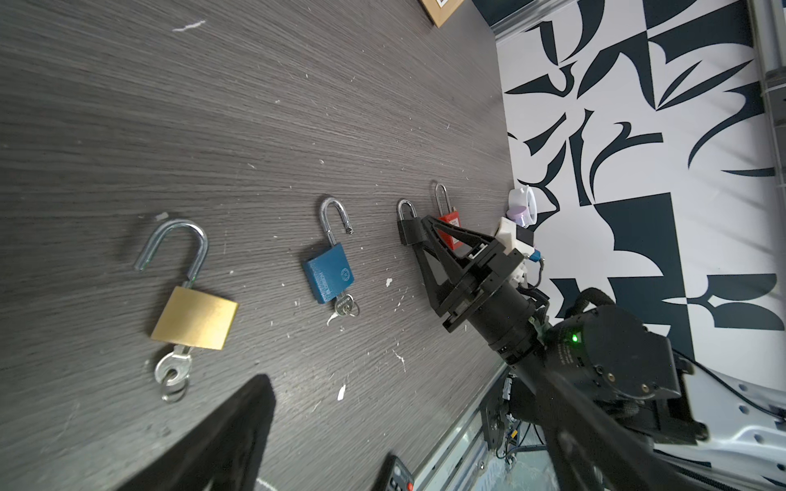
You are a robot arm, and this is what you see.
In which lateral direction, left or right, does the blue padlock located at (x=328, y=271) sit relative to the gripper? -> Left.
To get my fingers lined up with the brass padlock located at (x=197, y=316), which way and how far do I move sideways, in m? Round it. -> Left: 0.11 m.
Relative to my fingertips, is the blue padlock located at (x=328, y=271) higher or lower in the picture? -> Higher.
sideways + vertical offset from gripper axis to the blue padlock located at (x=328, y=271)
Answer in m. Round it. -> Left: 0.06 m, then down: 0.04 m.
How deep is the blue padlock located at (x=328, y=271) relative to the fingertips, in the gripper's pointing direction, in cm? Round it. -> 12 cm.
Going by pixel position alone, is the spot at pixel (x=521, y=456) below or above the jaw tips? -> Below.
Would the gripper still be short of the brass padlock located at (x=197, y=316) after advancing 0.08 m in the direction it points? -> No.
